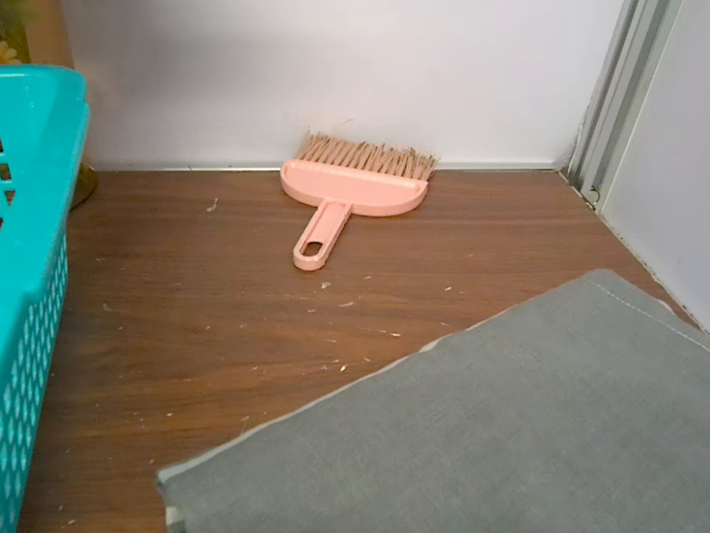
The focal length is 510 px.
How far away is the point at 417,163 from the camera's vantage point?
0.482 metres

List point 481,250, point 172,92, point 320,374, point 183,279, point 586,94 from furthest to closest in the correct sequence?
1. point 586,94
2. point 172,92
3. point 481,250
4. point 183,279
5. point 320,374

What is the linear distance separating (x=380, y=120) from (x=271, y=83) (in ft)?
0.335

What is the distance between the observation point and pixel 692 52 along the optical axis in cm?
41.9

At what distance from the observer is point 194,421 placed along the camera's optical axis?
231mm

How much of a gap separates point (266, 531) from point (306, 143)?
0.345 metres

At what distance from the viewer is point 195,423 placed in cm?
23.0

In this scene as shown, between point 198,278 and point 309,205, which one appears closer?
point 198,278

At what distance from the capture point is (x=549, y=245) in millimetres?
407

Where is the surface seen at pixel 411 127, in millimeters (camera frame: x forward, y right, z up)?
(488, 48, 116)

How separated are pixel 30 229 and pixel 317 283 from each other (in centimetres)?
18.3

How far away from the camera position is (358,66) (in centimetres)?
45.7

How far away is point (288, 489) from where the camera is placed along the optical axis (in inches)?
7.90

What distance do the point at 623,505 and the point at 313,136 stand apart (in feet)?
1.187

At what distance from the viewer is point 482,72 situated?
18.67 inches

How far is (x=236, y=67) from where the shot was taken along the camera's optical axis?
43.9 centimetres

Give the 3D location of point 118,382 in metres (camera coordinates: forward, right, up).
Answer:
(0.247, -0.122, -0.056)

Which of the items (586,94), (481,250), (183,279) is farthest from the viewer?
(586,94)

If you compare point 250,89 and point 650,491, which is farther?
point 250,89

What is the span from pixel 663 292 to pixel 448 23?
0.256m

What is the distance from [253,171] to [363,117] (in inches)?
4.30

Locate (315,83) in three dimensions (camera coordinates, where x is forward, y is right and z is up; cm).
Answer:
(45.7, -3.7, 14.6)

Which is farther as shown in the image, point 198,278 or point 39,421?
point 198,278
